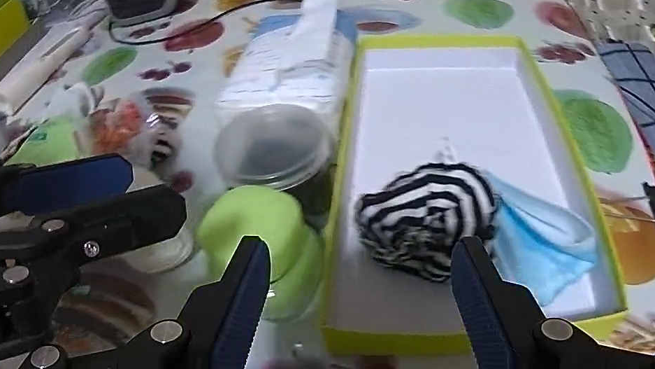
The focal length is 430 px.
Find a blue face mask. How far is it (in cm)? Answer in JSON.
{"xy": [543, 248], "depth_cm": 20.1}
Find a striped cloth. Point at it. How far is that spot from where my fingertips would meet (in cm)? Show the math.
Where the fingertips would meet: pixel (359, 257), depth ≈ 12.9 cm
Striped cloth: pixel (412, 226), depth ≈ 21.7 cm
Forward = object depth - fingertip depth = 21.7 - 12.9 = 8.8 cm
Right of the fingertips ≈ 2.8 cm
Down from the fingertips ≈ 0.9 cm
Distance = sqrt(forward^2 + right^2 + down^2) = sqrt(8.8^2 + 2.8^2 + 0.9^2) = 9.3 cm
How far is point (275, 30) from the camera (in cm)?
33.7
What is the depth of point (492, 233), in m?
0.213
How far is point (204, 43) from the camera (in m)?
0.503
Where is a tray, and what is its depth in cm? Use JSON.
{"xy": [477, 94], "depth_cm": 36.3}
